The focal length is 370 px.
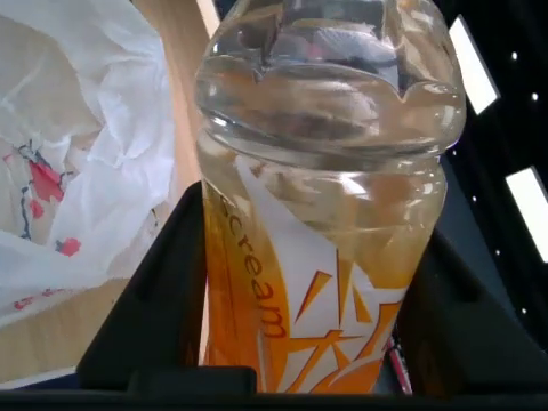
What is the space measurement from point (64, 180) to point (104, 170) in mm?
36

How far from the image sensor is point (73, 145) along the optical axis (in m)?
0.35

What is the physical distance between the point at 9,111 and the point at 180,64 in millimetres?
320

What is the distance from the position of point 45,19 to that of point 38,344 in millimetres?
268

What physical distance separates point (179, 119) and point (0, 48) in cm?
26.6

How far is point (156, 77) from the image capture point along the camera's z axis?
36.7 cm

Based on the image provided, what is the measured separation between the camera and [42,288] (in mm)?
221

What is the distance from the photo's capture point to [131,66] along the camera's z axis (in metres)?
0.36

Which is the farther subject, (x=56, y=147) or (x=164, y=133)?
(x=164, y=133)

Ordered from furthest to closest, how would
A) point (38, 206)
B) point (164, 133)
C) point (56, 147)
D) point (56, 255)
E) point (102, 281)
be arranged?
point (164, 133)
point (56, 147)
point (38, 206)
point (102, 281)
point (56, 255)

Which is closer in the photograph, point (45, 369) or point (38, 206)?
point (45, 369)

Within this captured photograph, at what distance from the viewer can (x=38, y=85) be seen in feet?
1.12

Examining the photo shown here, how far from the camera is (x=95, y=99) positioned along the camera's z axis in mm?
373

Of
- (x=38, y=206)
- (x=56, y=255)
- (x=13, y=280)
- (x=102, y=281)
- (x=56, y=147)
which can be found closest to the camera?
(x=13, y=280)

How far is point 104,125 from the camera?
372 millimetres

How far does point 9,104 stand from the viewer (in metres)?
0.30

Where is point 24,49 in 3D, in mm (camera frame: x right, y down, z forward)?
(-224, -140, 332)

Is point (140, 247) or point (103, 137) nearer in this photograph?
point (140, 247)

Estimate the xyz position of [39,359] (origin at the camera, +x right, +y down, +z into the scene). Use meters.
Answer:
(-0.153, 0.100, 0.241)

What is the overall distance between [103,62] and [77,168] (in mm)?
108

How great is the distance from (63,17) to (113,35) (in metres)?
0.04

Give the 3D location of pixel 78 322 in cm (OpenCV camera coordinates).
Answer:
(-15.4, 9.2, 29.2)

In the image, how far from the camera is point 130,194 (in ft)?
1.16
